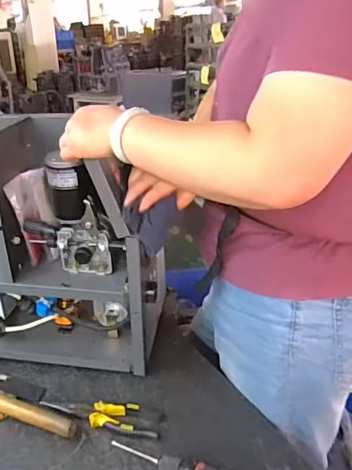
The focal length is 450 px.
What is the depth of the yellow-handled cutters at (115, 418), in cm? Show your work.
Edge pixels: (69, 408), (162, 420)
Real span ≈ 15.1 cm
Span in pixels = sqrt((162 - 69)^2 + (420 - 408)^2) = 94 px
Depth = focal length * real span / span in pixels = 450 * 15.1 / 94 = 72.3 cm
